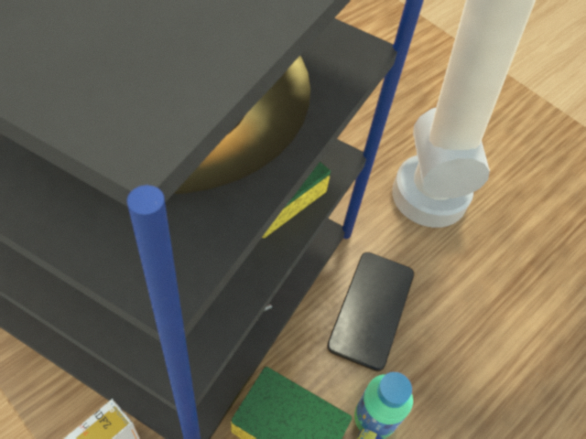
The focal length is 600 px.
Say how far the bottle at 385,404 is from the sponge at 287,412.
Somewhere around 97 mm.
What distance separates pixel 299,421 from the camera?
The depth is 588 mm.
Pixel 296,305 is how far from the phone at 371,312?
My estimate is 87 mm.
the depth at the sponge at 287,412?
Looks like 592 mm.
Based on this photo, what's the distance between pixel 299,421 and pixel 14,312?
Around 329 mm.
camera to the phone at 371,312 distance pls
Around 696 mm.
how far pixel 109,413 from pixel 446,7
About 1901 mm, straight-line.
